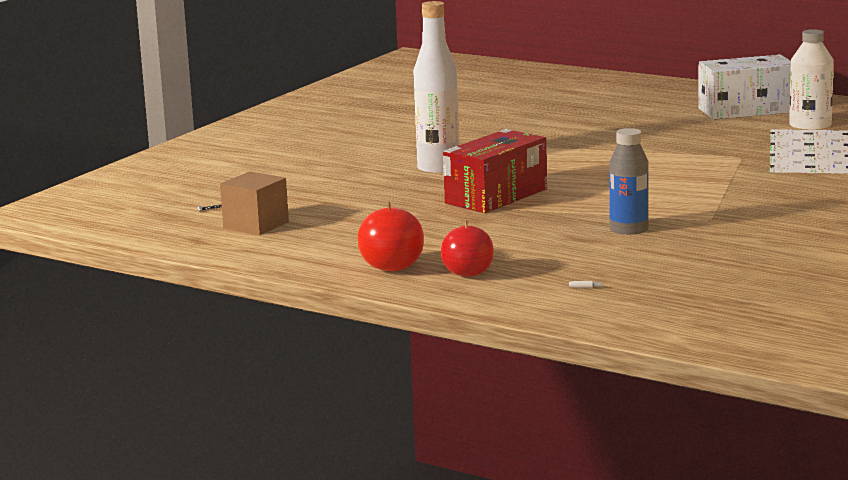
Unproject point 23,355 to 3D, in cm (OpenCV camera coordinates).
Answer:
(-88.4, 25.5, 419.6)

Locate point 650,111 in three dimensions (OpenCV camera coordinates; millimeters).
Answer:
(344, -195, 2888)

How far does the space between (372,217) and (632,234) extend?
33.9cm

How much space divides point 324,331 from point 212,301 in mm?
348

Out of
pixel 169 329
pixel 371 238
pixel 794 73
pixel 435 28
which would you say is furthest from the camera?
pixel 169 329

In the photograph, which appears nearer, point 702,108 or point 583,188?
point 583,188

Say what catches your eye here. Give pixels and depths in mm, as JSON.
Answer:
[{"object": "bottle", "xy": [629, 185], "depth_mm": 2333}]

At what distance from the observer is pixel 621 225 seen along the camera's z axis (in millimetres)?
2353

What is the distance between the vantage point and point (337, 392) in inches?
155.07

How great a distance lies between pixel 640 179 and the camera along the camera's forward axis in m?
2.334

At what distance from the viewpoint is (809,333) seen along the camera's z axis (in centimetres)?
203.0

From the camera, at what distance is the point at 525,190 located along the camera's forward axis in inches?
98.62

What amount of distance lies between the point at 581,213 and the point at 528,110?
51.1 cm

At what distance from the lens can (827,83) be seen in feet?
9.011

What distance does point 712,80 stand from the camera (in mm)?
2816

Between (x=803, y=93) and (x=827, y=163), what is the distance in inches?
7.19

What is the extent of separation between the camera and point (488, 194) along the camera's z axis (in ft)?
8.036

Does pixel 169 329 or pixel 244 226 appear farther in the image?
pixel 169 329
